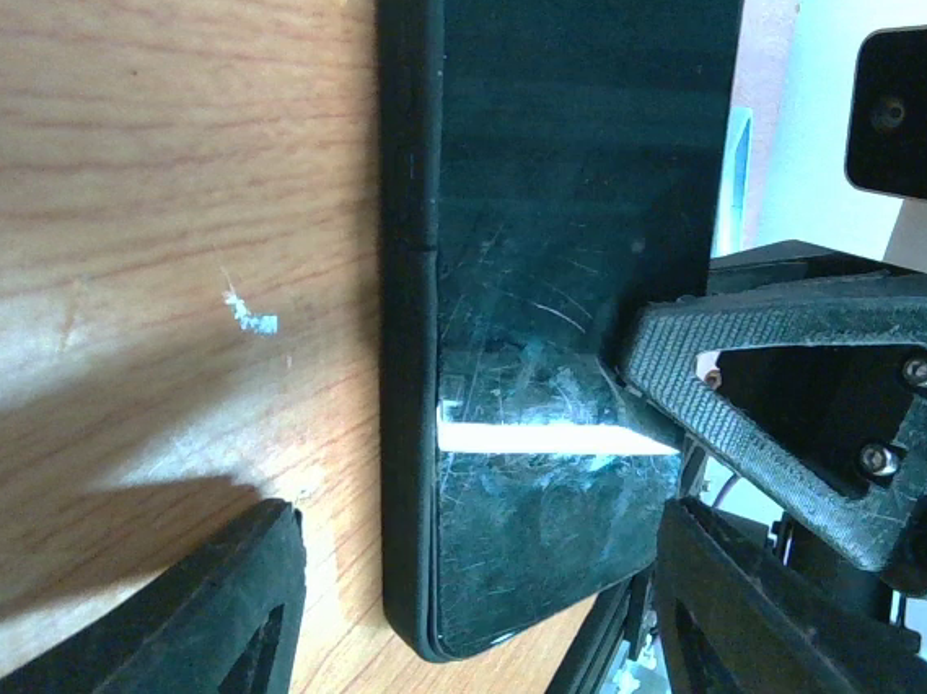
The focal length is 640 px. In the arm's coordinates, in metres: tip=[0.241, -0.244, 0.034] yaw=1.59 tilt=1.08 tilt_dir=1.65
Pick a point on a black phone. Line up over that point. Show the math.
Black phone: at (557, 46)
Spot straight below the gripper: (334, 483)
Gap right in the picture ≈ 0.040 m
Gap up in the picture ≈ 0.068 m
Picture right, in the arm's axes = (cos(yaw), sin(yaw)) = (cos(1.59), sin(1.59)) = (-0.019, 1.000)
Picture up, in the arm's axes = (-sin(yaw), cos(yaw)) = (-1.000, -0.019)
Move = gap right · picture right + gap up · picture up = 0.040 · (-0.019, 1.000) + 0.068 · (-1.000, -0.019) = (-0.069, 0.039) m
Target = tip + move = (0.241, -0.244) + (-0.069, 0.039) = (0.172, -0.205) m
Length of the move = √((-0.069)² + 0.039²) = 0.079 m
Already lined up (within 0.02 m)? 0.079 ≥ 0.02, so no
